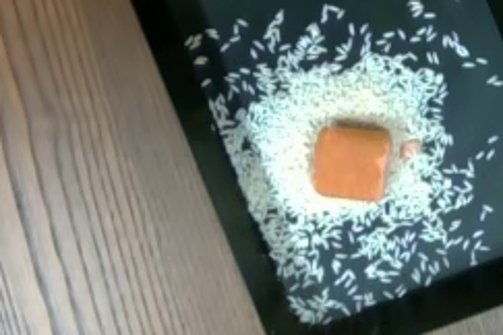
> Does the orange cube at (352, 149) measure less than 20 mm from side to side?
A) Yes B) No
B) No
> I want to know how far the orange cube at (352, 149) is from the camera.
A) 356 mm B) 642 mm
A) 356 mm
